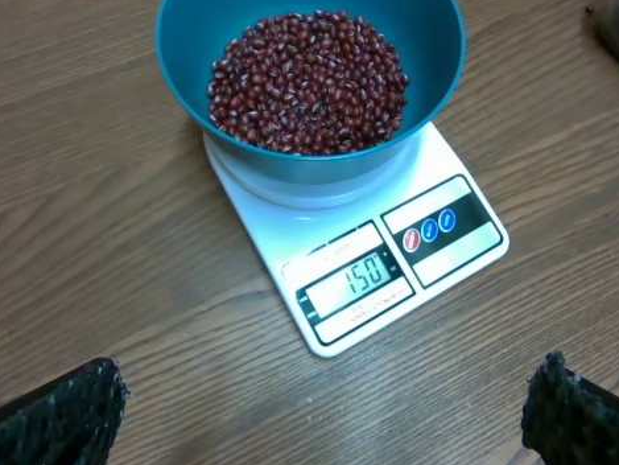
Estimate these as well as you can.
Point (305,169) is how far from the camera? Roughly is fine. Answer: 0.21 m
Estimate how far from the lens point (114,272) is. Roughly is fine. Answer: 0.29 m
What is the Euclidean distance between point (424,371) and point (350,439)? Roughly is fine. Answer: 0.06 m
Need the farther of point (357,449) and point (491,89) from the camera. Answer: point (491,89)
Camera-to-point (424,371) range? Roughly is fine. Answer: 0.26 m
